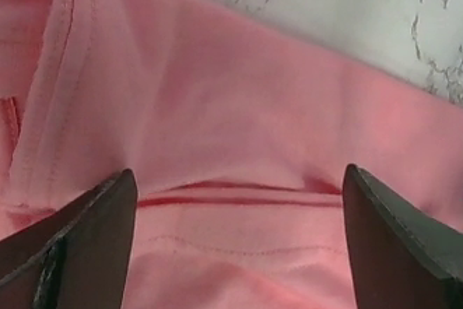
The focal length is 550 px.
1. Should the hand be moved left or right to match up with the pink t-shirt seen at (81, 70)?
Left, no doubt.
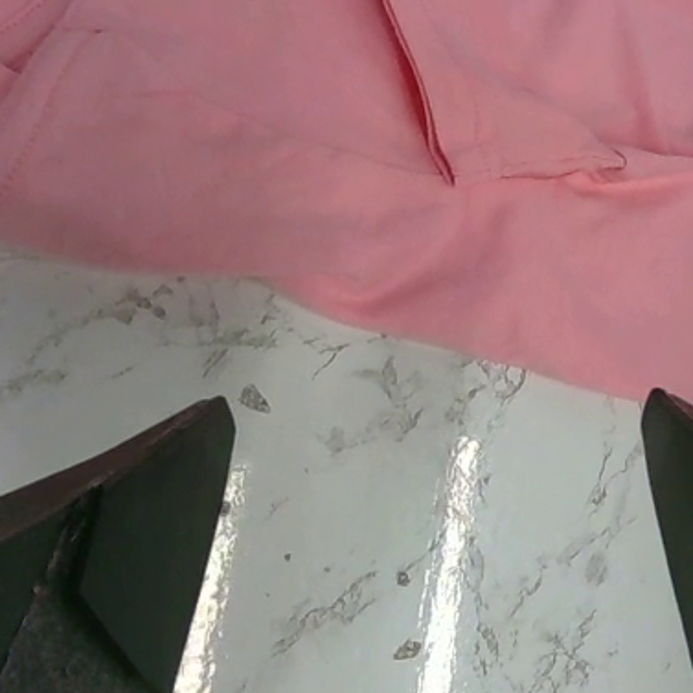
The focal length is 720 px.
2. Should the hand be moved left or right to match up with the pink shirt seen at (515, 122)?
Right, no doubt.
